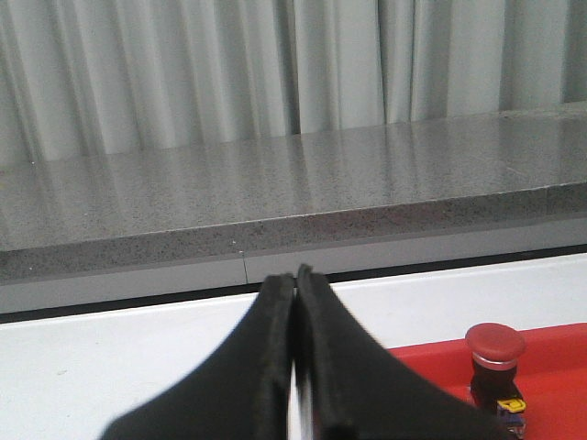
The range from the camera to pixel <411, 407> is 0.063 meters.
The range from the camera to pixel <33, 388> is 0.445 meters.
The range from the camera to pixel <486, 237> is 0.579 meters.
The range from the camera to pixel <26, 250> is 0.551 meters.
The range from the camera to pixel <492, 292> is 0.515 meters.
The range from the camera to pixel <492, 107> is 1.031 meters.
